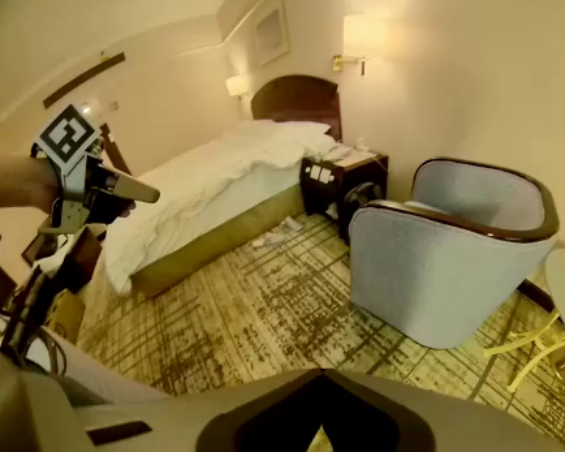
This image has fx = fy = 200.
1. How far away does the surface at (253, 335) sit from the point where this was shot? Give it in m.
1.00
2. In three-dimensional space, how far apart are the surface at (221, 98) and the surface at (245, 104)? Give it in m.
0.35
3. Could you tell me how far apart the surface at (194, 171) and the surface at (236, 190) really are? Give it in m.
0.33
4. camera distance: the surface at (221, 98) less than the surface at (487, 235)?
No.
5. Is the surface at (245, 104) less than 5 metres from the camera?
Yes.
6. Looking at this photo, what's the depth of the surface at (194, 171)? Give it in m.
1.40
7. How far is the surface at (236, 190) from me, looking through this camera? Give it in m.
1.44
